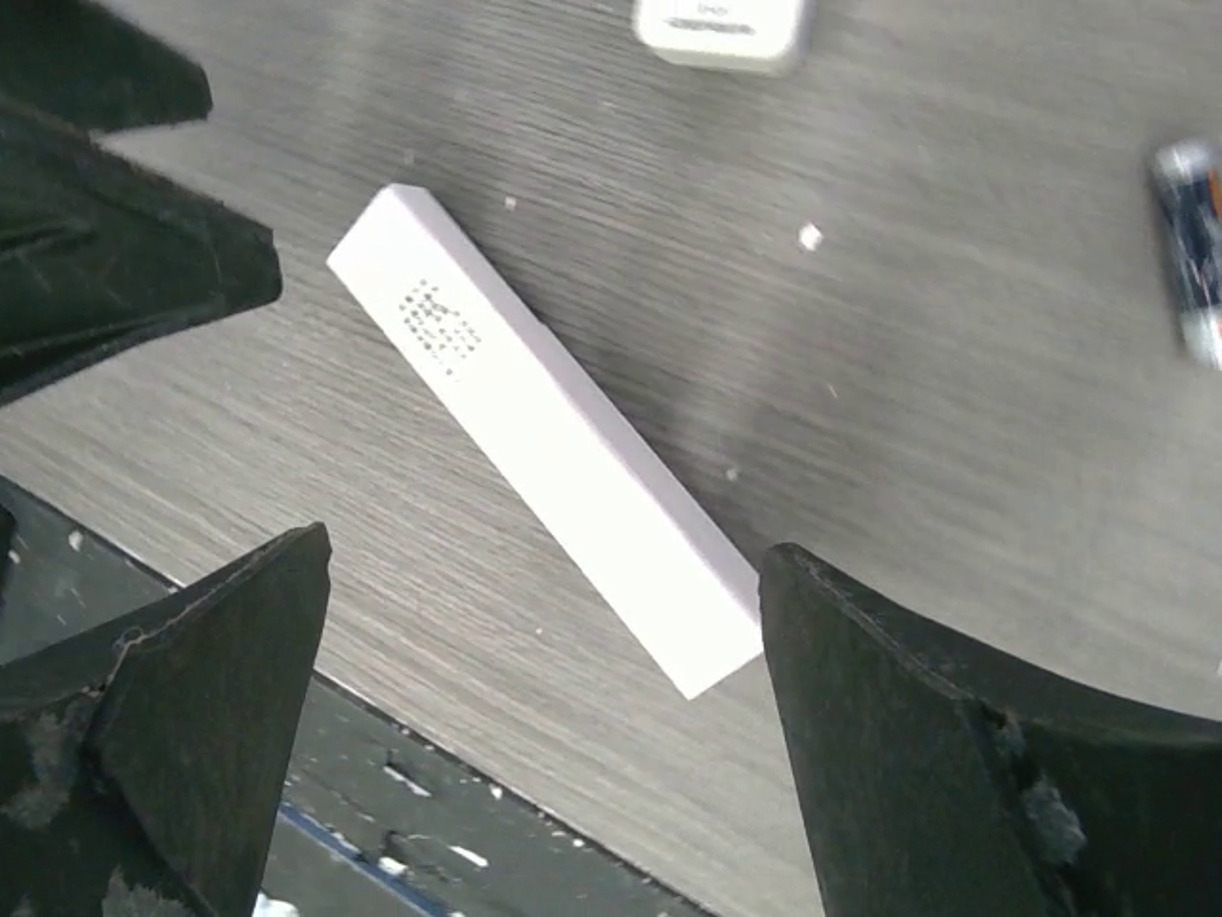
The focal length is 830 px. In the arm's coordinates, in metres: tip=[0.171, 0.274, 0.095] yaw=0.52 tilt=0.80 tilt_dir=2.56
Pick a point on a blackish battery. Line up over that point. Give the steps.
Blackish battery: at (1190, 161)
Where the gripper would land: (647, 488)
Gap right in the image: about 0.105 m
Gap up in the image: about 0.073 m
Image right, in the arm's axes = (cos(yaw), sin(yaw)) = (cos(0.52), sin(0.52)) = (0.868, 0.497)
Image up, in the arm's axes = (-sin(yaw), cos(yaw)) = (-0.497, 0.868)
Move = gap right * image right + gap up * image up = 0.105 * (0.868, 0.497) + 0.073 * (-0.497, 0.868) = (0.055, 0.116) m
Goal = tip + move = (0.171, 0.274) + (0.055, 0.116) = (0.226, 0.390) m
Length of the move = sqrt(0.055^2 + 0.116^2) = 0.128 m
Lined up to begin with (within 0.02 m)? 0.128 >= 0.02, so no
